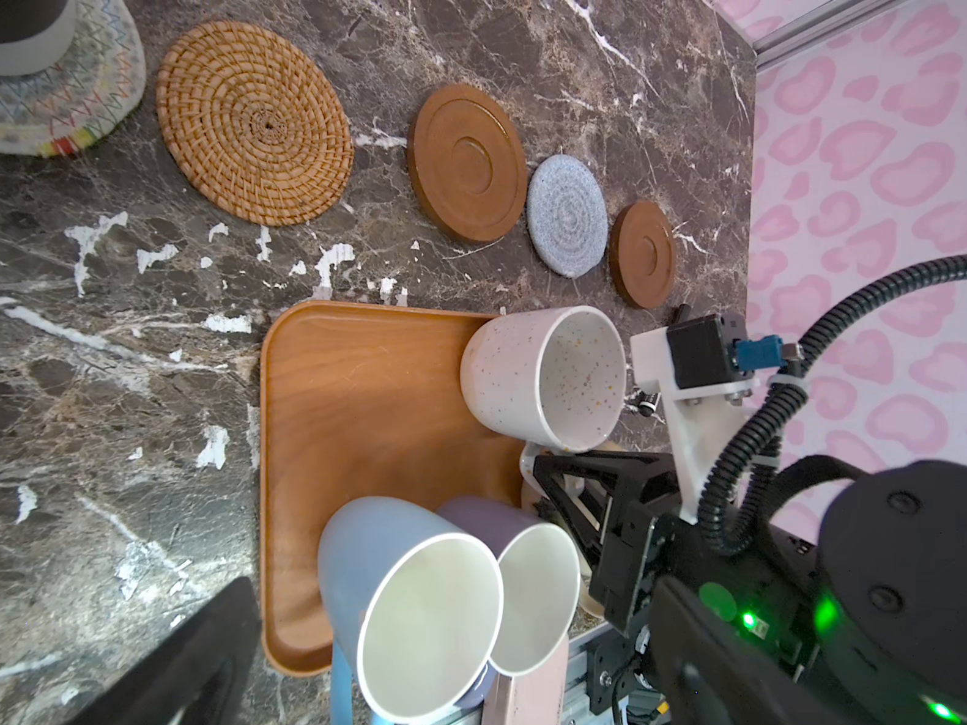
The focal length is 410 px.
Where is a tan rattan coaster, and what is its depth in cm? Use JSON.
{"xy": [255, 128], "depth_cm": 24.0}
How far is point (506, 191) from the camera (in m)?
0.339
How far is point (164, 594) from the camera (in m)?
0.226
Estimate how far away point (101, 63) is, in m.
0.201
